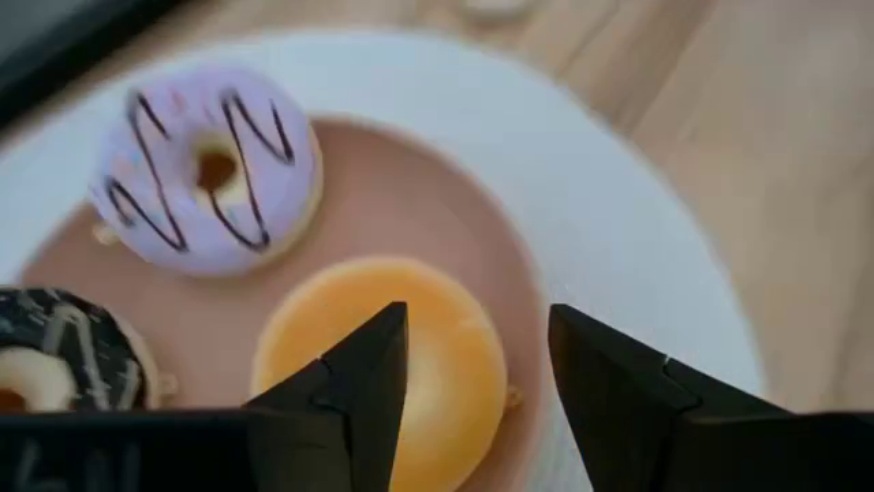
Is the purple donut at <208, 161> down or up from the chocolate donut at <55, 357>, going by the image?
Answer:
Up.
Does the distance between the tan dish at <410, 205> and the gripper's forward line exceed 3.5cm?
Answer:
No.
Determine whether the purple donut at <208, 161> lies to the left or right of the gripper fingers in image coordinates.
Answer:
Left.
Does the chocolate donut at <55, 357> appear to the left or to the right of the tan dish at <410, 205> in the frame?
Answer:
Left.
